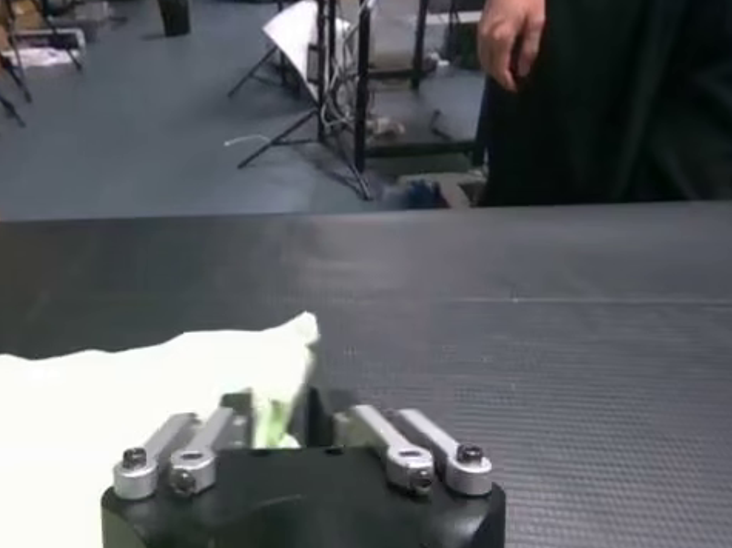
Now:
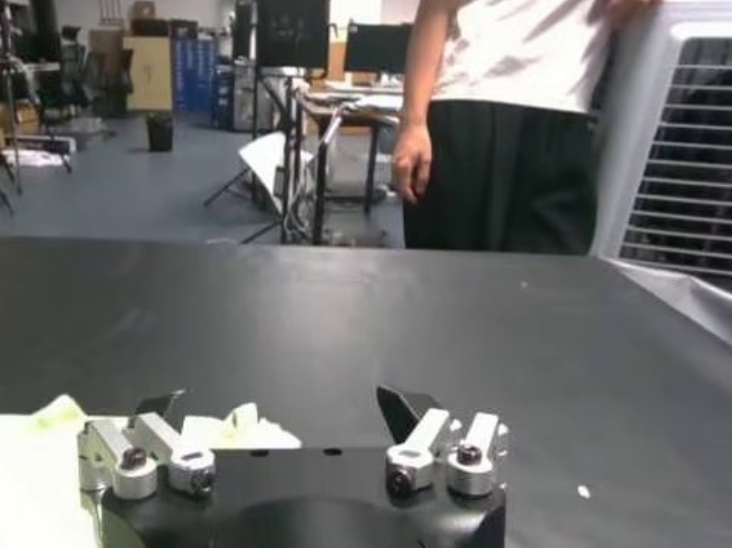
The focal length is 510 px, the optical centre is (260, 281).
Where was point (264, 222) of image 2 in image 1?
[298, 112]
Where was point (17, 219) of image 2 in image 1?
[28, 131]
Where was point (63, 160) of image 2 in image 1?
[72, 57]
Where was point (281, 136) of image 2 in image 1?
[311, 3]
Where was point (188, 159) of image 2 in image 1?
[208, 41]
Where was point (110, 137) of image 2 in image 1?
[120, 24]
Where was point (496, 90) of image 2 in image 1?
out of view
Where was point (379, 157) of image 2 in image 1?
[429, 18]
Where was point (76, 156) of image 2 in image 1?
[86, 49]
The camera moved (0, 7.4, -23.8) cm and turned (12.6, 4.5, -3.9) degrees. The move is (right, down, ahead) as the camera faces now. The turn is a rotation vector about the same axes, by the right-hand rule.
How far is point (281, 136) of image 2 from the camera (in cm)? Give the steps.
In image 1: (311, 3)
Lens distortion: small
With the camera's turn undone = (311, 3) rotated by (-12.6, -4.5, 3.9) degrees = (281, 138)
Parallax in y = 138 - 136 = 2 px, too small to triangulate
Estimated depth ≈ 353.9 cm
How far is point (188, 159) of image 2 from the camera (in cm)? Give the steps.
In image 1: (208, 41)
Lens distortion: small
With the camera's turn undone = (208, 41) rotated by (-12.6, -4.5, 3.9) degrees = (184, 161)
Parallax in x = 184 - 188 = -4 px, too small to triangulate
Estimated depth ≈ 479.9 cm
